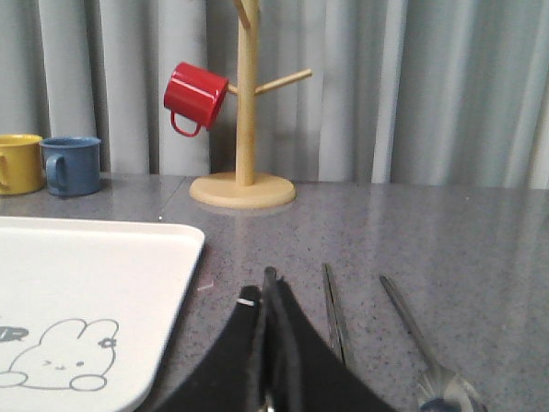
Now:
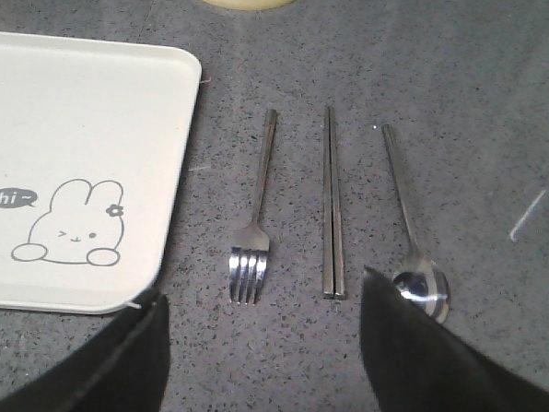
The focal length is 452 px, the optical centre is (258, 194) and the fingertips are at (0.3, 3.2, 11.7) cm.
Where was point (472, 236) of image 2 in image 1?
[496, 362]
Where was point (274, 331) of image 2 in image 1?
out of view
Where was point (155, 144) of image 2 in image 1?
[156, 292]
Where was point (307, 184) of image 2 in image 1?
[310, 321]
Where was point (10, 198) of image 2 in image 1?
[0, 334]
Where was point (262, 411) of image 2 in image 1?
out of view
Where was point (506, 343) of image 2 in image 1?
out of view
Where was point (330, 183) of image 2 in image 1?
[334, 317]
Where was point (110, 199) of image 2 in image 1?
[105, 334]
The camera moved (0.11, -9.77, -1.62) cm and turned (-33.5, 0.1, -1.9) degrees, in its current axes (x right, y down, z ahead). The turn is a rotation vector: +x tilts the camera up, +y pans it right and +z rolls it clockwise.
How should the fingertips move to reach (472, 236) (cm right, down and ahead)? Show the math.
Match in image 1: (496, 362)
Lens distortion: small
Corrected for the turn = (496, 362) rotated by (33.5, -0.1, 1.9) degrees = (484, 96)
Disparity in y = 96 − 236 = -140 px
Pixels from centre = 96 − 194 = -98 px
Depth = (focal length × move down − pixels from centre × move ahead) / disparity = (452 × (-9.77) − (-98) × (-1.62)) / (-140) = (-4416.04 − 158.76) / (-140) = -4574.8 / (-140) = 32.7 cm
Right of the camera ≈ 15.3 cm
Down from the camera ≈ 3.0 cm
From the fingertips = (right, down, depth) − fingertips = (15.3, 3.0, 32.7) − (0.3, 3.2, 11.7) = (15.0, -0.2, 21.0) cm
Between the fingers? no
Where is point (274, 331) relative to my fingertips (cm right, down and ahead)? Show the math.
Match in image 1: out of view, so can't triangulate
Estimated depth ≈ 27.1 cm
Right of the camera = (x − centre x) × depth / focal length = (274 − 258) × 27.1 / 452 = 1.0 cm
Down from the camera = (y − centre y) × depth / focal length = (331 − 194) × 27.1 / 452 = 8.2 cm
From the fingertips = (right, down, depth) − fingertips = (1.0, 8.2, 27.1) − (0.3, 3.2, 11.7) = (0.7, 5.0, 15.4) cm
Between the fingers? no
